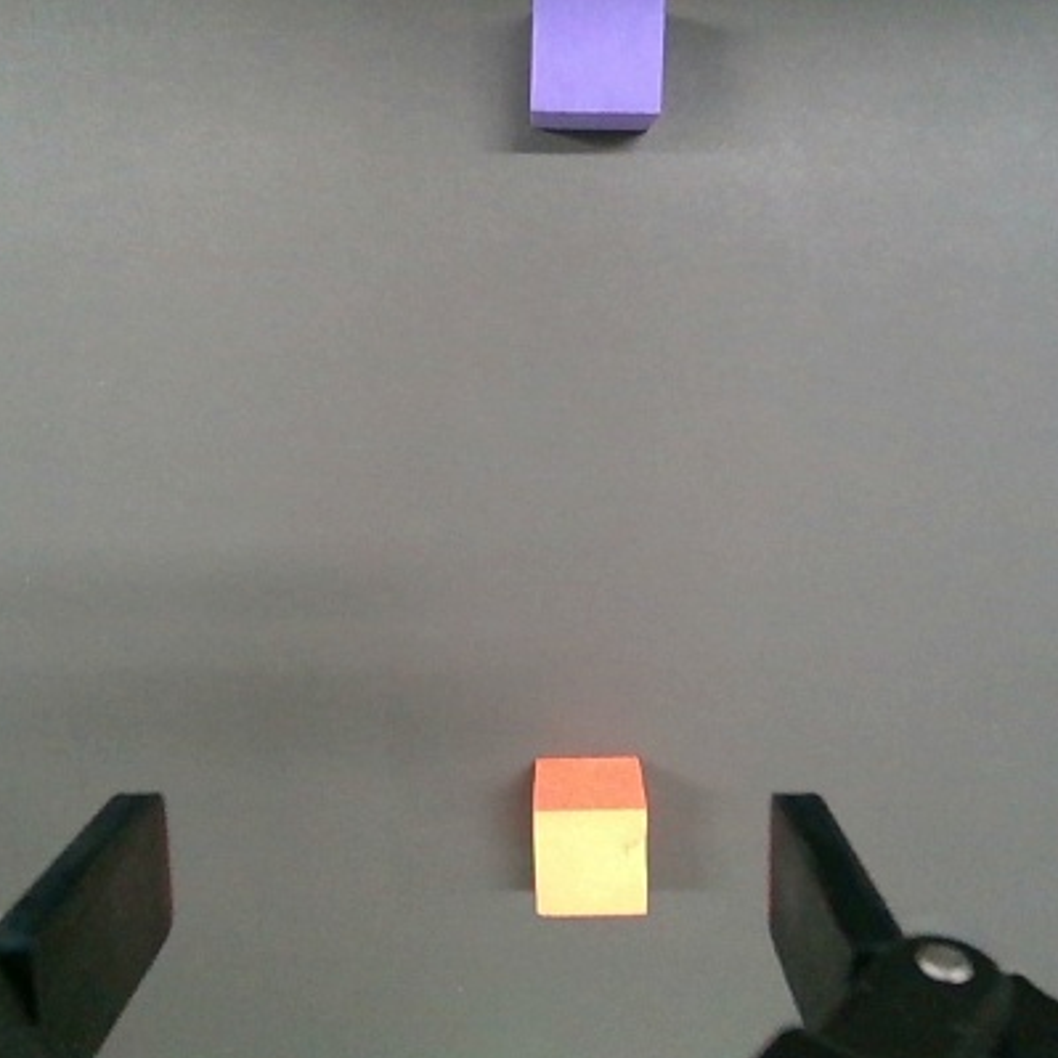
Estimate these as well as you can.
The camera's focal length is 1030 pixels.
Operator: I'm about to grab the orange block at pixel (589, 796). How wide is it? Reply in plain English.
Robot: To grasp the orange block at pixel (589, 796), the gripper must open about 6.0 cm.
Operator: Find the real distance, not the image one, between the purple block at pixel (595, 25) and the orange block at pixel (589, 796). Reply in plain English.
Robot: The orange block at pixel (589, 796) lies at a distance from the purple block at pixel (595, 25) of about 39.7 cm.
